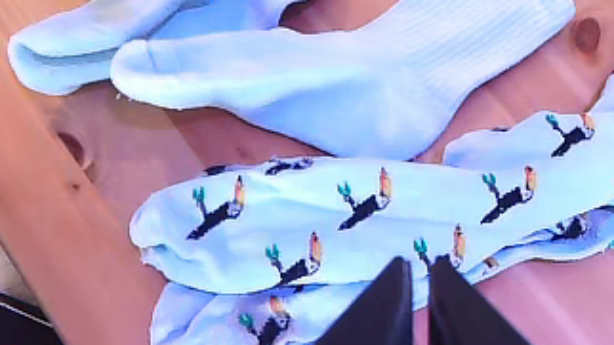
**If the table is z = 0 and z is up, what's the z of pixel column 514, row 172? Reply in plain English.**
Its height is 4.3 centimetres.

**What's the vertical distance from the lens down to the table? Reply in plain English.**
The camera is at 37.1 centimetres.

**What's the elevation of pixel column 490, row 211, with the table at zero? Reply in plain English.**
It's 3.7 centimetres up.

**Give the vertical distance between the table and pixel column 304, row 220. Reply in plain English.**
It's 2.9 centimetres up.

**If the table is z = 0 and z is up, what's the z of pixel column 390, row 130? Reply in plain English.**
It's 1.8 centimetres up.

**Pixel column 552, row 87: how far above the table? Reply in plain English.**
Its height is 0.0 centimetres.

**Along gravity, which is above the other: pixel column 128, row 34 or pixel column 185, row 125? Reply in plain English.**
It's pixel column 128, row 34.

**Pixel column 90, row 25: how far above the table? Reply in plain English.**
Its height is 3.6 centimetres.

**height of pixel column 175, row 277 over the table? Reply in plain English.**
It's 1.7 centimetres up.

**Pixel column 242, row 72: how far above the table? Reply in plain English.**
It's 3.1 centimetres up.

